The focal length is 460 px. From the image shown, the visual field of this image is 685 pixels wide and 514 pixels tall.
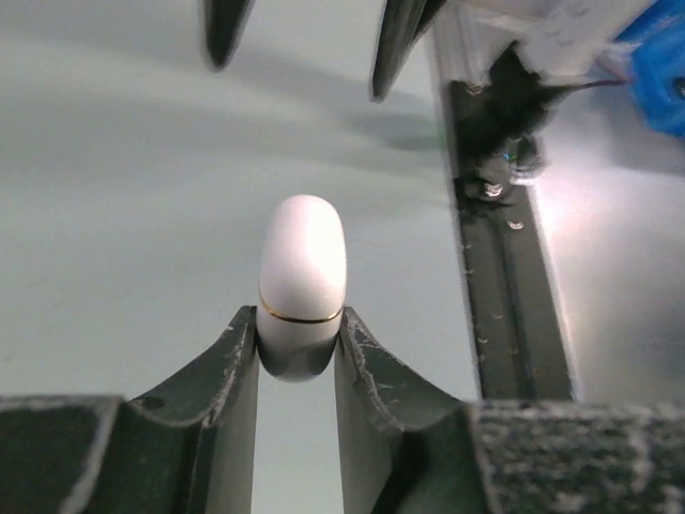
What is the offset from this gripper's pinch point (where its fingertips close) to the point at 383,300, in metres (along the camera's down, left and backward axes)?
(0.029, -0.058, -0.367)

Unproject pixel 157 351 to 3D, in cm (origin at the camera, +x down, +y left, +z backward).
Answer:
(8.6, 16.8, -40.6)

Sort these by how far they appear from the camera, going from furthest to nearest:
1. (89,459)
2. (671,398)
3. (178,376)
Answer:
1. (671,398)
2. (178,376)
3. (89,459)

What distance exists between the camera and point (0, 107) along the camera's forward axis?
435mm

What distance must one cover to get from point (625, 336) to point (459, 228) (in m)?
0.266

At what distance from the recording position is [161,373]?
15.80 inches

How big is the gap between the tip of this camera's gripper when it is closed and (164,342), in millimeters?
309

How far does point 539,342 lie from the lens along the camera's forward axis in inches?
22.41

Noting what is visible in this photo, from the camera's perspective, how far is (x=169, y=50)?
1.763 ft

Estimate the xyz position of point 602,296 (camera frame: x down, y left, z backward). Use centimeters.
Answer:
(5.3, -34.7, -64.5)

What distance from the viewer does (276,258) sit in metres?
0.121

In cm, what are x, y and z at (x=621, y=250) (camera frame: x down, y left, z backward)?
(-1.0, -40.2, -69.7)

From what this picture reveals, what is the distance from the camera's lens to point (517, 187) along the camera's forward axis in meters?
0.661

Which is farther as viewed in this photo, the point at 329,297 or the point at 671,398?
the point at 671,398

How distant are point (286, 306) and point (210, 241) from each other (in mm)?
374

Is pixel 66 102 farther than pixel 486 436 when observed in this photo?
Yes

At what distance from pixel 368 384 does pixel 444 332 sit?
46.1cm

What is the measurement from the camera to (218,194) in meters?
0.490

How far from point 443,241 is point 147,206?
34.7 cm

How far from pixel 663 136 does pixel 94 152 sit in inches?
36.26

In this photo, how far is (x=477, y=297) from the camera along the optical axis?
56.1 centimetres

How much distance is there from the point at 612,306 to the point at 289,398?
2.193 ft

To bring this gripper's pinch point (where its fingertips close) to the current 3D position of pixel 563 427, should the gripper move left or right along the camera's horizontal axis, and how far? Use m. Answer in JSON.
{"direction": "right", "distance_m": 0.029}

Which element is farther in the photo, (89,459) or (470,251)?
(470,251)

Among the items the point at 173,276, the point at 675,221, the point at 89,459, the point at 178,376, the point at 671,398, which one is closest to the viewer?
the point at 89,459

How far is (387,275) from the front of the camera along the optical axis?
530 millimetres

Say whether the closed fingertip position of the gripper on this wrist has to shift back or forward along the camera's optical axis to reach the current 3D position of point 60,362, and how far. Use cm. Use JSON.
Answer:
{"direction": "forward", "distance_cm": 22.5}
